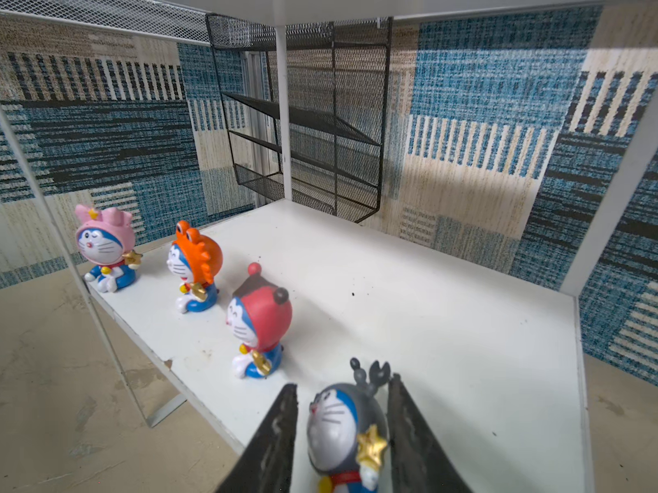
Question: Range to the grey-hooded toy near <346, 426>?
A: 8.4 cm B: 1.1 cm C: 2.2 cm D: 4.3 cm
Answer: A

Question: From the camera's viewpoint, is the point at <563, 139> closer in than the point at <147, 100>?
A: Yes B: No
Answer: A

Question: Give me the depth of the point at <624, 276>.
A: 11.9 cm B: 33.2 cm C: 55.6 cm D: 19.9 cm
Answer: B

Question: Is the pink-hooded toy near <103, 248> less than 40 cm away from where the picture was taken?
A: Yes B: No
Answer: A

